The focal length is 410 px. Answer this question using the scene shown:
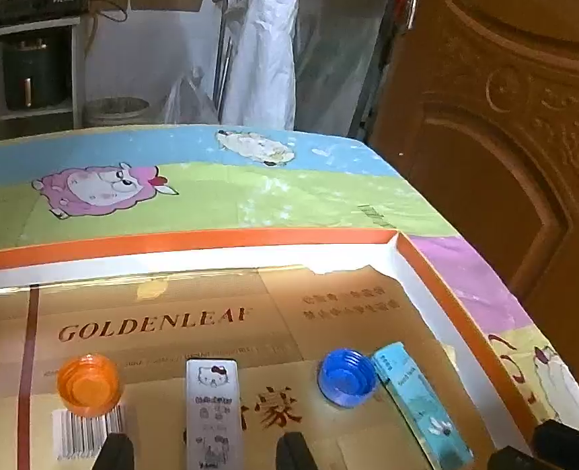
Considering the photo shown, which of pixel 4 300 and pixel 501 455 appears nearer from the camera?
pixel 501 455

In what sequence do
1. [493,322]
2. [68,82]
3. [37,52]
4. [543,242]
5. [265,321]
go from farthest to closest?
[68,82] > [37,52] > [543,242] > [493,322] > [265,321]

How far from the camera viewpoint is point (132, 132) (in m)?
0.472

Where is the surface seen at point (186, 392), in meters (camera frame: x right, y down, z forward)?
(-0.046, 0.071, 0.173)

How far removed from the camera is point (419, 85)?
36.16 inches

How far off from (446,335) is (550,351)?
136 mm

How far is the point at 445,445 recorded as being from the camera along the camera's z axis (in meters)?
0.183

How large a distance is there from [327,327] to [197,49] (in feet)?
6.199

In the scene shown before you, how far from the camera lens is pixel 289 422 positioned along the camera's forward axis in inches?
7.28

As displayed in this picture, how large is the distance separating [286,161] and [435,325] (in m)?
0.267

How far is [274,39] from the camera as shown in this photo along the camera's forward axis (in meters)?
1.238

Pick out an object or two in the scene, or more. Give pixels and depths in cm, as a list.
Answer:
- orange cap [89,382]: 16.3 cm
- blue cap [348,379]: 20.8 cm
- silver Hello Kitty box [214,419]: 16.4 cm
- teal box [418,405]: 20.0 cm
- shallow orange-rimmed cardboard tray [186,238]: 25.0 cm

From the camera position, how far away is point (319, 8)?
70.05 inches

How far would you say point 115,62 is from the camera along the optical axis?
1663mm

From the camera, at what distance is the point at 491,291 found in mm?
351

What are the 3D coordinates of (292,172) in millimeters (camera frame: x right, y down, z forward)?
(4, -69, 448)

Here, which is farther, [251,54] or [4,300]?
[251,54]

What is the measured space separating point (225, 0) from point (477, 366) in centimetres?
198.8
